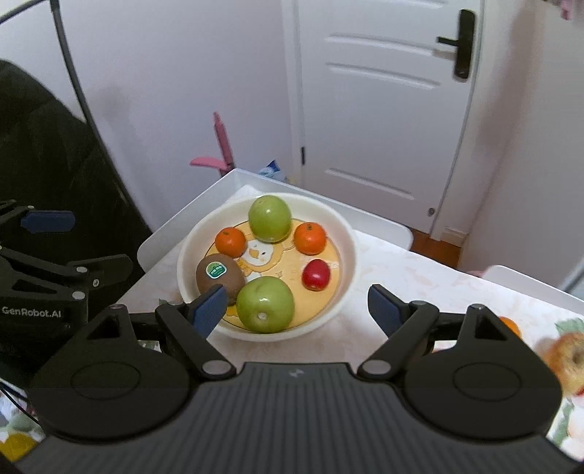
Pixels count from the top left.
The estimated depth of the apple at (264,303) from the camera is 0.229 meters.
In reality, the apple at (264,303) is 0.052 meters wide.
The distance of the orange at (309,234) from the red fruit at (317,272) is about 0.051 meters.
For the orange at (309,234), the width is 0.038 meters.
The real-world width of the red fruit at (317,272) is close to 0.029 meters.
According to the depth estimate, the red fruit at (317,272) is 0.275 meters from the camera.
